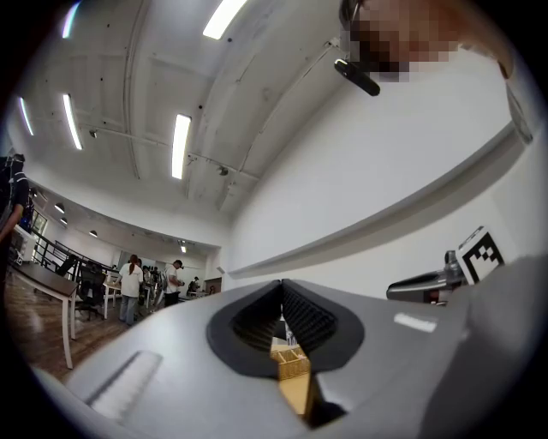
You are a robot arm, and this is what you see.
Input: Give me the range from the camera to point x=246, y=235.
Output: about 2.28 m
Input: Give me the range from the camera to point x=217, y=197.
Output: about 3.21 m
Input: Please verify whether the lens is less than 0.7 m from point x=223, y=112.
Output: no
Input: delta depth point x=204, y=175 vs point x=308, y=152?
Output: about 1.18 m
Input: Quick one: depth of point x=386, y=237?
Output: about 0.67 m
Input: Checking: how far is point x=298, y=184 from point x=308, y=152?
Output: about 0.41 m
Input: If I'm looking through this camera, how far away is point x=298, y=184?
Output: about 1.35 m
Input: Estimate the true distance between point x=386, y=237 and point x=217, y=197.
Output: about 3.47 m
